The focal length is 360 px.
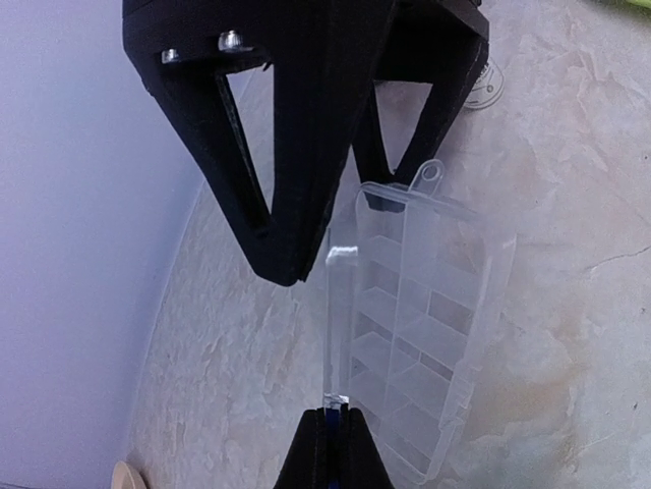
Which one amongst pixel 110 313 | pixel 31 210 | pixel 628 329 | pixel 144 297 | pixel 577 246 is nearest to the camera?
pixel 628 329

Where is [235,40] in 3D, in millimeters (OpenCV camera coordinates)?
(-17, -38, 58)

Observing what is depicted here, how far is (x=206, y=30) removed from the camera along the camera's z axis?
5.8cm

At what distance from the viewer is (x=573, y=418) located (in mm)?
114

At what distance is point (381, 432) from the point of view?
0.152m

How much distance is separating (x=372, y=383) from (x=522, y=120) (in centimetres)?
16.1

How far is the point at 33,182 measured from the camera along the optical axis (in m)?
0.385

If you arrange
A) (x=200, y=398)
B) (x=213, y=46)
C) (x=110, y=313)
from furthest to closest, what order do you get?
(x=110, y=313), (x=200, y=398), (x=213, y=46)

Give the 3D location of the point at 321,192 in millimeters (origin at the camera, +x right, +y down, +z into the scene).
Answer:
(-1, -11, 73)

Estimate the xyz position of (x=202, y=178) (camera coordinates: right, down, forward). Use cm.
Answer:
(-20.0, -10.7, 55.3)

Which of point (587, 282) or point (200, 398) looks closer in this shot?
point (587, 282)

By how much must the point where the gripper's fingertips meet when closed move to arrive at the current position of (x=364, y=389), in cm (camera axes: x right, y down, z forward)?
(1.6, 1.5, 6.1)

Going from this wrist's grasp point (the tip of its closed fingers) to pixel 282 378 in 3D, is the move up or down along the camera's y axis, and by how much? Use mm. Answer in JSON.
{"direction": "down", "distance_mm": 48}

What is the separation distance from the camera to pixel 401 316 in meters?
0.152

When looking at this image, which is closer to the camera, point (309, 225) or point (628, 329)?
point (309, 225)

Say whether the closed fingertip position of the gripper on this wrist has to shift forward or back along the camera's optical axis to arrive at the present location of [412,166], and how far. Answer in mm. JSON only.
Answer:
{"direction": "forward", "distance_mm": 36}

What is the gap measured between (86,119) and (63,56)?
0.354 feet

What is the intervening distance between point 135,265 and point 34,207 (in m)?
0.187

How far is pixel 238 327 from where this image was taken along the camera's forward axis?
0.320 meters

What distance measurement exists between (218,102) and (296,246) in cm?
4.2

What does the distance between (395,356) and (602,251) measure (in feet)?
0.346

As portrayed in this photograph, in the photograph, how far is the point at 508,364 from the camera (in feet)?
0.474

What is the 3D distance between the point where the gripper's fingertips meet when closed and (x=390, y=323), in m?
0.066

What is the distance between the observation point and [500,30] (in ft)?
0.652

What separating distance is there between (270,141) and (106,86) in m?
0.287

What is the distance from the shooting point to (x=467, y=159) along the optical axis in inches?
7.70

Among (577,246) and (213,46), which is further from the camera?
(577,246)
